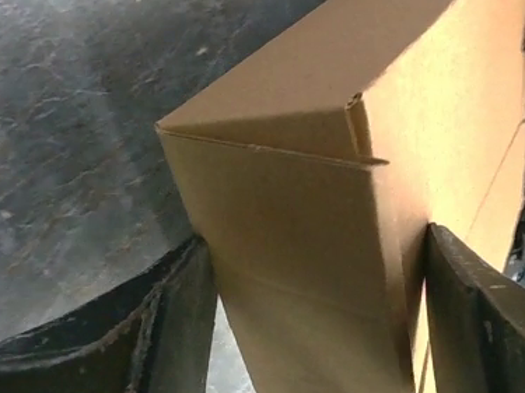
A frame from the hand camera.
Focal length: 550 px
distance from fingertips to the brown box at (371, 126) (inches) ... 2
